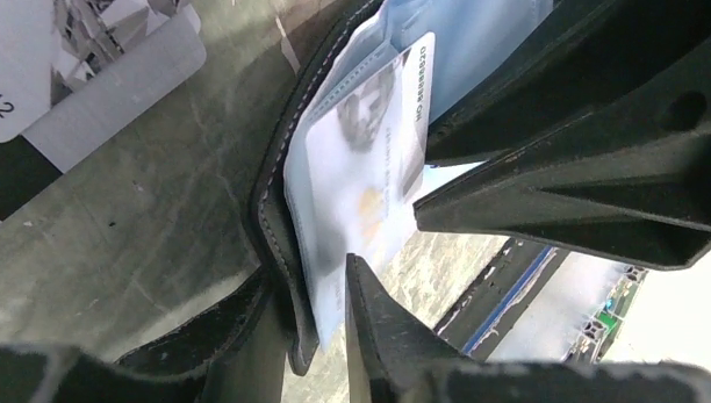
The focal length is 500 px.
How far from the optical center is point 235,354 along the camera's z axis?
0.073m

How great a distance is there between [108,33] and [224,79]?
0.034 metres

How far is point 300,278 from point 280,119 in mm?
46

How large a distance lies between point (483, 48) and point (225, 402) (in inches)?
5.60

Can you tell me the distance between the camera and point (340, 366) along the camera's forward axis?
0.756 ft

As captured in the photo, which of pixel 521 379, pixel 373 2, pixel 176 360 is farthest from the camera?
pixel 373 2

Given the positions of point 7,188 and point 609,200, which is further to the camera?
point 609,200

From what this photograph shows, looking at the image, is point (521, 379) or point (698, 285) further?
point (698, 285)

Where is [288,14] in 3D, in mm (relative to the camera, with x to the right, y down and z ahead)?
(-16, -44, 119)

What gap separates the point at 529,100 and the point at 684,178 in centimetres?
4.6

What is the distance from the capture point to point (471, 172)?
0.480ft

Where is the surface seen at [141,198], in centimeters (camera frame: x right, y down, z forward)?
(-4.9, -0.1, 11.3)

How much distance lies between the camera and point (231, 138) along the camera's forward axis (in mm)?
124

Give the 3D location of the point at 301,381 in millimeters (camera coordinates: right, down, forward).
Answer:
(-23, 76, 210)

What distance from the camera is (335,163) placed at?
13.1 centimetres

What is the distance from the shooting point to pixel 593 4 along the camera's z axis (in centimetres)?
13.2

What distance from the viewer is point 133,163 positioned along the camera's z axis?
10.8cm

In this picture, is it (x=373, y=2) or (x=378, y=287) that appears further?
(x=373, y=2)

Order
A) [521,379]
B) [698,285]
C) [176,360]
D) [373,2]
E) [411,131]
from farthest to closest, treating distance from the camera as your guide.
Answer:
[698,285] → [411,131] → [373,2] → [176,360] → [521,379]

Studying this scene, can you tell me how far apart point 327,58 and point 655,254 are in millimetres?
111

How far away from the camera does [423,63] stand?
0.470 feet

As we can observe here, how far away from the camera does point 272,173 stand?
0.121 meters

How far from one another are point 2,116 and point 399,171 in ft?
0.357
